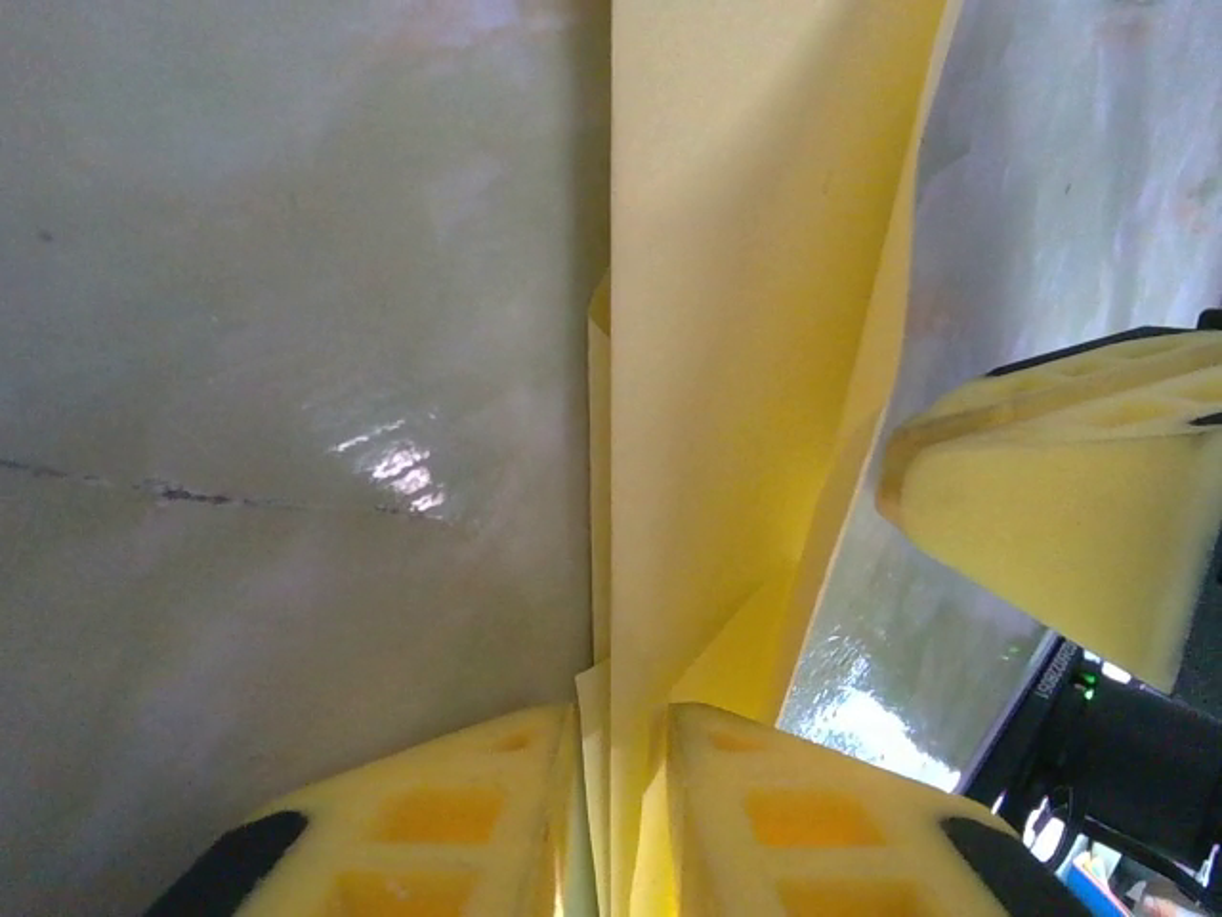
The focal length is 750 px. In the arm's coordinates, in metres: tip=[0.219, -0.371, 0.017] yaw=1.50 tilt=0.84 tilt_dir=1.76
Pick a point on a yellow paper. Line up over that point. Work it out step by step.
Yellow paper: pixel (760, 134)
Going straight down, the gripper lands at: (603, 683)
Offset right in the image ≈ 0.026 m
Offset up in the image ≈ 0.067 m
Image right, in the arm's axes = (cos(yaw), sin(yaw)) = (cos(1.50), sin(1.50)) = (0.071, 0.997)
Image up, in the arm's axes = (-sin(yaw), cos(yaw)) = (-0.997, 0.071)
Move = offset right × image right + offset up × image up = 0.026 × (0.071, 0.997) + 0.067 × (-0.997, 0.071) = (-0.065, 0.031) m
New position = tip + move = (0.219, -0.371) + (-0.065, 0.031) = (0.154, -0.340) m
Distance to move = √((-0.065)² + 0.031²) = 0.072 m
Lined up to begin with (within 0.02 m)? 0.072 ≥ 0.02, so no
